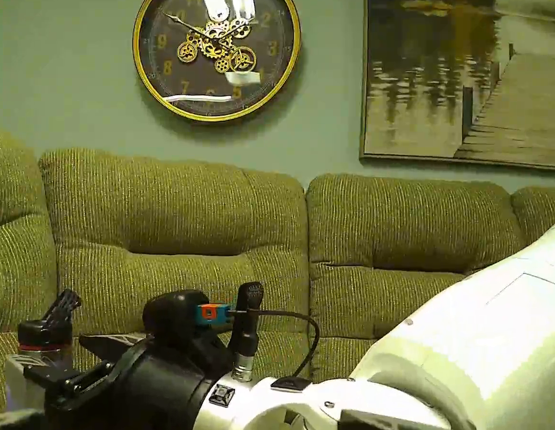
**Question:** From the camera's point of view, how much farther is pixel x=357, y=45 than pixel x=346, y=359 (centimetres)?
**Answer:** 59 cm

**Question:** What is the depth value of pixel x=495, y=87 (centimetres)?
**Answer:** 169 cm

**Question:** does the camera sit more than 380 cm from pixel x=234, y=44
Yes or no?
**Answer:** no

